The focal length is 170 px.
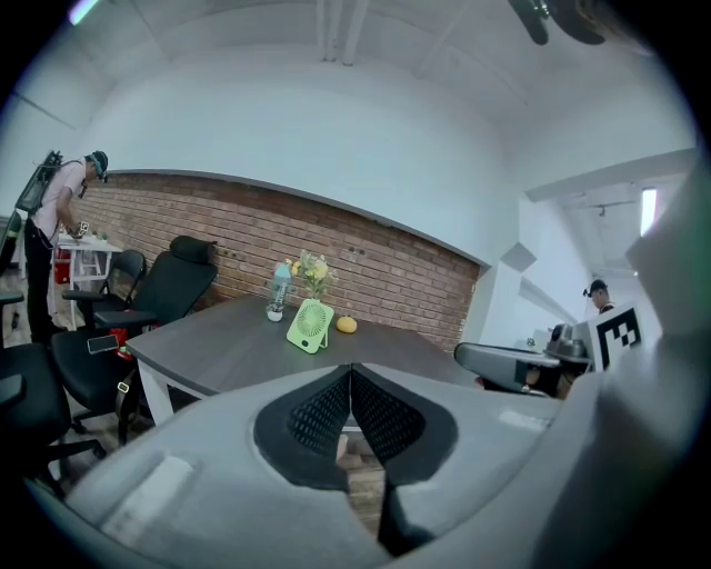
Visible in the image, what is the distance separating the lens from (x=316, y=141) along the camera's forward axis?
2.821ft

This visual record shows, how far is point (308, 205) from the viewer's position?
1.023 m

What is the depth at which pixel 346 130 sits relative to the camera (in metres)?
0.882

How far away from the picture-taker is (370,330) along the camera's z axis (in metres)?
0.964

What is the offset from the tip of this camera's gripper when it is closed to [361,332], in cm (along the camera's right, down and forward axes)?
(3.7, 22.1, 77.7)

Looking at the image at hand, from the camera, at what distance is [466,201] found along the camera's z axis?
3.525 ft

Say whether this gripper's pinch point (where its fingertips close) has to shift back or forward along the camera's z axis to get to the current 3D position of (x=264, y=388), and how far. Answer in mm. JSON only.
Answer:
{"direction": "back", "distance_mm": 39}

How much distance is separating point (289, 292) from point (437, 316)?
1131 millimetres

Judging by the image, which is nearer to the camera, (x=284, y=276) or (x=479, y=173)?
(x=284, y=276)

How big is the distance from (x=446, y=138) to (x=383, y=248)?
1.093 m

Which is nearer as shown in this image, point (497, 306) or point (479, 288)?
point (497, 306)

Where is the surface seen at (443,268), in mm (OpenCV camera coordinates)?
(719, -112, 1236)

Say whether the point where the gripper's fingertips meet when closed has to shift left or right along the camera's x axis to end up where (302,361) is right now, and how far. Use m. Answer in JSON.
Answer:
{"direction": "left", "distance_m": 0.160}

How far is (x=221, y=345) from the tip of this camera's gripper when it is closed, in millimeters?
494

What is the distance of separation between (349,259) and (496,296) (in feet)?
4.075

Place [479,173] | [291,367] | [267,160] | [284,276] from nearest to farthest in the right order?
[291,367] < [284,276] < [267,160] < [479,173]

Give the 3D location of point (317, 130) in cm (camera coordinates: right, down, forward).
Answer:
(-23.3, -98.3, 85.1)

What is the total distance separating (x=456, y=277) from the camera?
49.84 inches

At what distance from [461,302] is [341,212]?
1221 millimetres

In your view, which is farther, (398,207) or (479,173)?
(479,173)

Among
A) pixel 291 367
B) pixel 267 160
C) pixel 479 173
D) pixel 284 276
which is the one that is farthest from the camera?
pixel 479 173

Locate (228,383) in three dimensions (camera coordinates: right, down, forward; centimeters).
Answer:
(-26.5, 21.6, 27.5)

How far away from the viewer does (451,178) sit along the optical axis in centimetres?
103.9

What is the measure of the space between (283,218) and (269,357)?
0.879 metres

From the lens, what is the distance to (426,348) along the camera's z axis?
2.858ft

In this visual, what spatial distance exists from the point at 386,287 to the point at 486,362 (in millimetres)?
1047

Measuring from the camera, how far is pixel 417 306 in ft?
3.991
